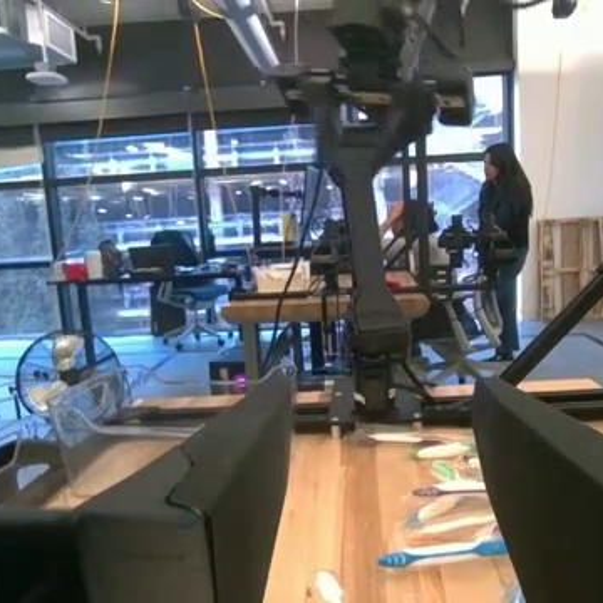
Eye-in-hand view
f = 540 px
Question: Tell me the horizontal and vertical moves to align the end effector with the toothbrush at pixel 444,553.
Answer: right 72 mm / down 281 mm

Question: how far till the fingertips are even with the toothbrush at pixel 444,553
Answer: 246 mm

